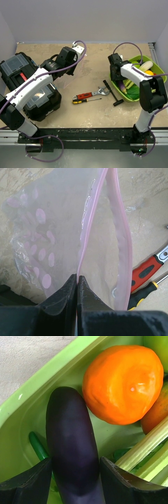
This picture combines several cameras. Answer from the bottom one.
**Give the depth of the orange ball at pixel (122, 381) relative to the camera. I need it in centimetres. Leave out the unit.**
12.4

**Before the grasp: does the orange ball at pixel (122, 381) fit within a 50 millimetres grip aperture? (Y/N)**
N

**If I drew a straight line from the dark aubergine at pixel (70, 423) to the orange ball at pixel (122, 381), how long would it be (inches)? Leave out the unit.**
2.2

